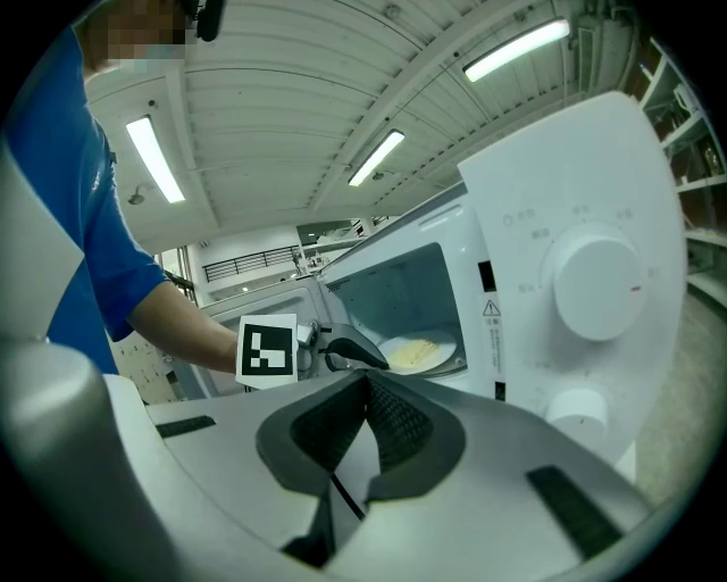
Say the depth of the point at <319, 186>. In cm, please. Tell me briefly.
It's 270.5 cm away.
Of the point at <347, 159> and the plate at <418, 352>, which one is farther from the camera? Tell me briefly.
The point at <347, 159> is further.
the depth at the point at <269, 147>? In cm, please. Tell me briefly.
154.3 cm from the camera.
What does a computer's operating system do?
It manages the computer's hardware and lets other programs run on it.
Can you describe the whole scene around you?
A white microwave stands open in front of me, with a plate of pale yellow food inside and two round white knobs on its front panel. On the left, a person in a blue short-sleeved top is reaching toward the microwave, near a black-and-white square marker and another dark-tipped gripper. Overhead is a pale ceiling with bright strip lights, and there are shelves on the right.
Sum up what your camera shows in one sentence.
A wide-angle view shows a gripper in front of an open white microwave with a plate of food inside, while a person in blue reaches in from the left.
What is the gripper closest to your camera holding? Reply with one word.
Nothing
